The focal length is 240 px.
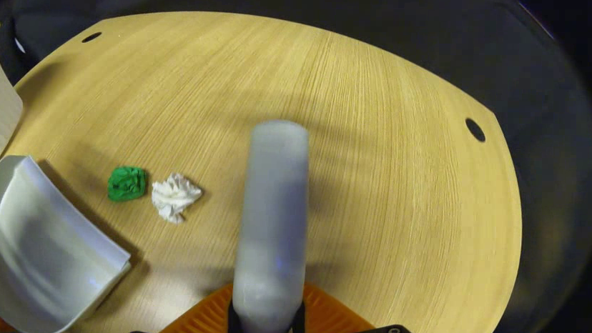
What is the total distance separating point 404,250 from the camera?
181mm

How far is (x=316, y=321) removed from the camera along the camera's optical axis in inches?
3.29

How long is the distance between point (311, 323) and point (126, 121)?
26.0 centimetres

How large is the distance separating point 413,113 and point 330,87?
11.6 cm

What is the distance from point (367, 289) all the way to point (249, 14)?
49.6 cm

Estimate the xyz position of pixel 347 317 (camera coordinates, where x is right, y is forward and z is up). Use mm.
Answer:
(29, 85, -80)

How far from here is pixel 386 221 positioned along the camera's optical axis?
0.190 metres

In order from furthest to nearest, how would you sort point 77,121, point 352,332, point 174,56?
1. point 174,56
2. point 77,121
3. point 352,332

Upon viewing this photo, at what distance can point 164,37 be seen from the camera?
27.2 cm

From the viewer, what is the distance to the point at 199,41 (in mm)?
273

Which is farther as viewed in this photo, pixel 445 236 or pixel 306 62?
pixel 306 62

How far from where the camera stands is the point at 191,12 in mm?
327

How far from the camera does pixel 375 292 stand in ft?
0.521

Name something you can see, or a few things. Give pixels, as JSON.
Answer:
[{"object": "broom", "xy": [270, 218]}]

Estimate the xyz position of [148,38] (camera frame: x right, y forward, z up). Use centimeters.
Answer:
(-23.3, 26.8, 25.5)

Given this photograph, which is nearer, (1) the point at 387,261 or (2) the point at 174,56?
(1) the point at 387,261

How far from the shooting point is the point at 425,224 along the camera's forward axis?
0.197 m

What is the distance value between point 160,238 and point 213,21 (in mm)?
395
